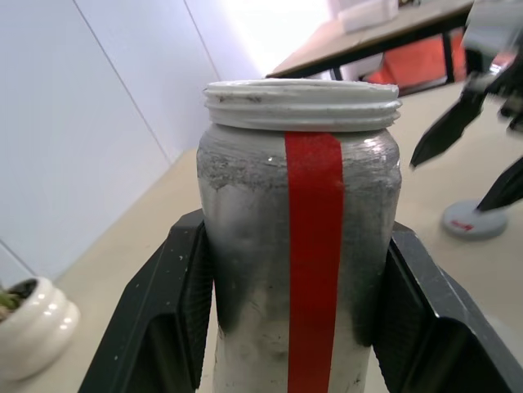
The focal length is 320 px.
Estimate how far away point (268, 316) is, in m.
0.069
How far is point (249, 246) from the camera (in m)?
0.064
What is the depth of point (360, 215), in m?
0.061
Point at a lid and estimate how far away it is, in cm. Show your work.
Position in the image: (264, 104)
Edges: (206, 102), (397, 107)
Size in the image = sqrt((397 - 206)**2 + (107 - 102)**2) = 191 px
Actual size ~ 3.9 cm
Depth = focal length * actual size / size in the image = 320 * 3.9 / 191 = 6.5 cm
